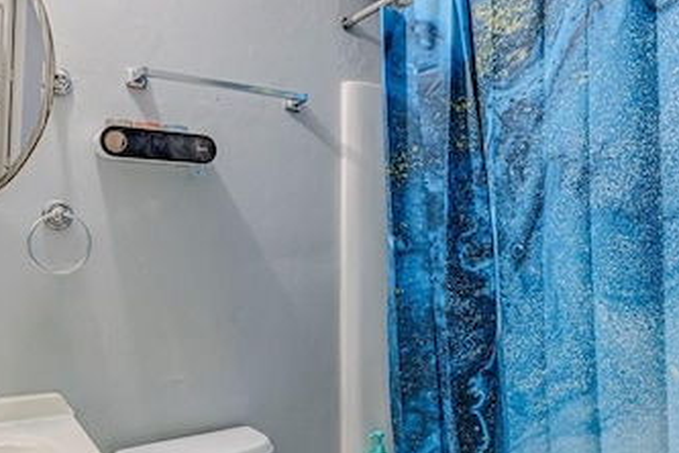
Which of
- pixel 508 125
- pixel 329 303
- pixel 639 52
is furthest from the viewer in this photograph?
pixel 329 303

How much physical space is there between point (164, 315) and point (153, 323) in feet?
0.11

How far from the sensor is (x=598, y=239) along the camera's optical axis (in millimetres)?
1254

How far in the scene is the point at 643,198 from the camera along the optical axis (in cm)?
121

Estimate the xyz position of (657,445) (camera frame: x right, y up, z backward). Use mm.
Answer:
(615, -432, -1197)

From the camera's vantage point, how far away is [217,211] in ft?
5.21

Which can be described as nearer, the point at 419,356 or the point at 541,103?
the point at 541,103

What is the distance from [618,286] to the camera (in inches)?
48.3

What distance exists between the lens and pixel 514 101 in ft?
4.77

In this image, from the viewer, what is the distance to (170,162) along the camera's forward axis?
147 cm

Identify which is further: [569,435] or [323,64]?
[323,64]

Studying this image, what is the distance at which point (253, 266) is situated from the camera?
165cm

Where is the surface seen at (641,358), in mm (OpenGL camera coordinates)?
(586, -262, -1208)

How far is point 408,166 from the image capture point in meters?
1.76

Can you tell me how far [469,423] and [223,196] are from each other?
2.93 feet

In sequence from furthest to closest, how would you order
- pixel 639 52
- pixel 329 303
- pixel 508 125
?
1. pixel 329 303
2. pixel 508 125
3. pixel 639 52

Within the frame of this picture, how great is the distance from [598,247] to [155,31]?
1179 mm

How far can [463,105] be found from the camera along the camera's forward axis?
63.1 inches

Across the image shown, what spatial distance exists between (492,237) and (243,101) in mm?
770

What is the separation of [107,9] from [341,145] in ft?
2.54

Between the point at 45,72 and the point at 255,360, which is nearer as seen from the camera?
the point at 45,72

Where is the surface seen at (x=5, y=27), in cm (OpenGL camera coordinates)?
(-78, 46, -130)

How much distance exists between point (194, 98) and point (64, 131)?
36 cm
